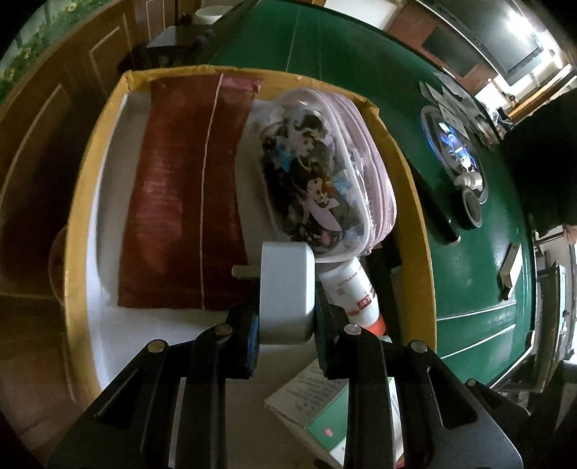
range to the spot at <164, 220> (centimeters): 10.7
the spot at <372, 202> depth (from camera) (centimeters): 10.0
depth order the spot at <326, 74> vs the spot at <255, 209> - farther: spot at <326, 74>
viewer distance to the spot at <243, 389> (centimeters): 11.7
